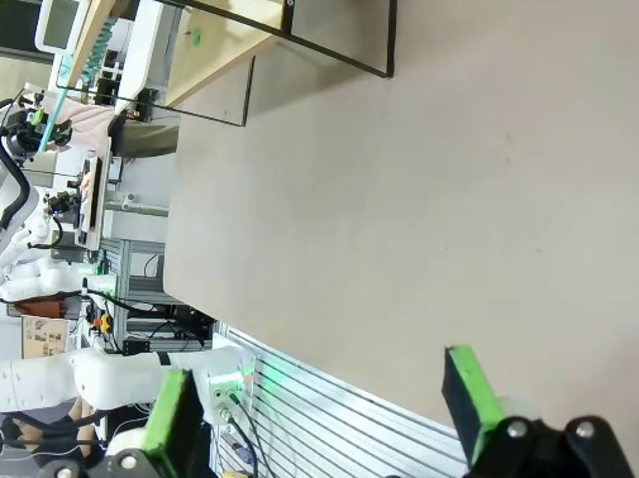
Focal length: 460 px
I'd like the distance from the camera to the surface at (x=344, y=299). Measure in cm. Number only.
56.9

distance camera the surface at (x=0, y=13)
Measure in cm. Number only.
407.4

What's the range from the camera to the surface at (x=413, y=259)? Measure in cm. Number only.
48.3

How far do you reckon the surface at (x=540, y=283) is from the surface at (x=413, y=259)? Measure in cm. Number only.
15.4

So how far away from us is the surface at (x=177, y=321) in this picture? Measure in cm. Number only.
258.7

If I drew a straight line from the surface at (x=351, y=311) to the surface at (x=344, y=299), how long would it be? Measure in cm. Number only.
2.1

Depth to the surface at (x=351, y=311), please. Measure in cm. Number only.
55.5

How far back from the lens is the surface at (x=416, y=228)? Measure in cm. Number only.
48.2

